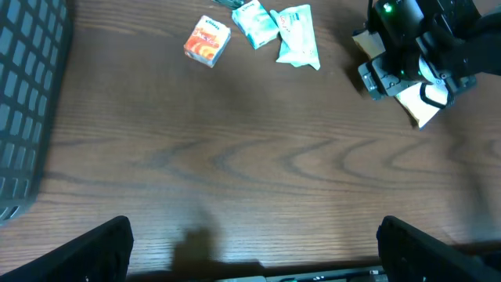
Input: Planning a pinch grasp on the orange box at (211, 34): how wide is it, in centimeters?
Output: 5.4
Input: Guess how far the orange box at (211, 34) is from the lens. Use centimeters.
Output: 42.1
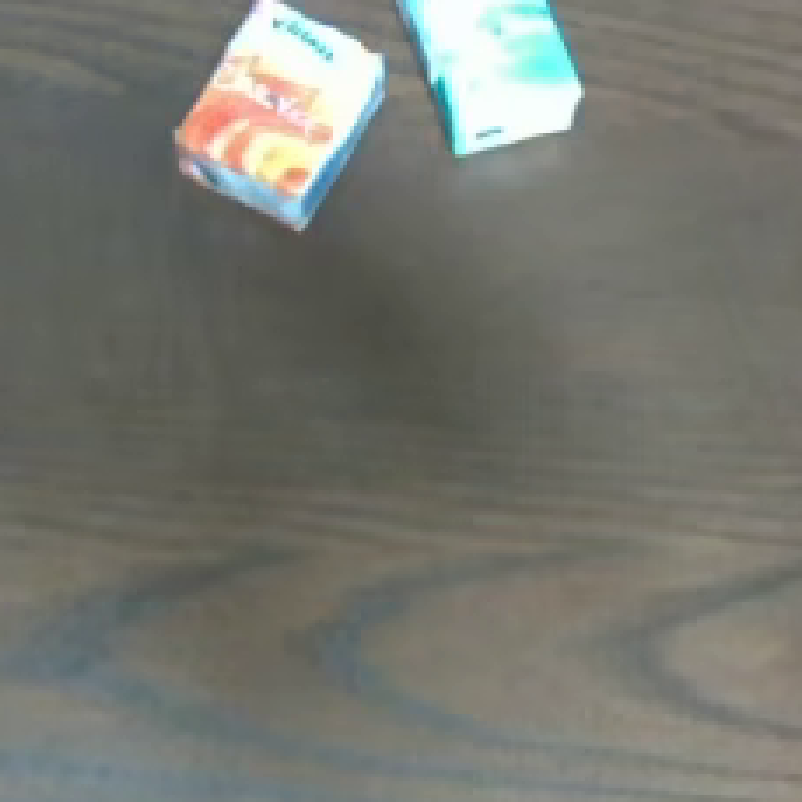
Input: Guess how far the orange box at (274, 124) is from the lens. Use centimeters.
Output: 41.4
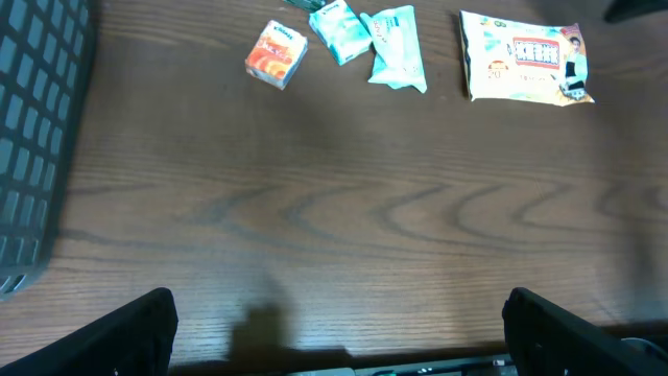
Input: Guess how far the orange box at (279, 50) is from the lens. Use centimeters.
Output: 41.8
